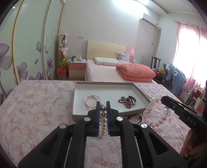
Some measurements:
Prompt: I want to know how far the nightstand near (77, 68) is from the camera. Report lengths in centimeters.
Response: About 191.2 centimeters.

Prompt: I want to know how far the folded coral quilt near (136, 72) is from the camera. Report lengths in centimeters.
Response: About 126.1 centimeters.

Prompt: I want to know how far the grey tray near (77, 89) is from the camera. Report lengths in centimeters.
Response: About 37.2 centimeters.

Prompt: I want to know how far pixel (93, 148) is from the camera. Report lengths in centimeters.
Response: About 15.3 centimeters.

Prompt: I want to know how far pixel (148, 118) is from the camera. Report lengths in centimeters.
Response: About 26.2 centimeters.

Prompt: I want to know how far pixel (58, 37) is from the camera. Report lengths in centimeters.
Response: About 163.5 centimeters.

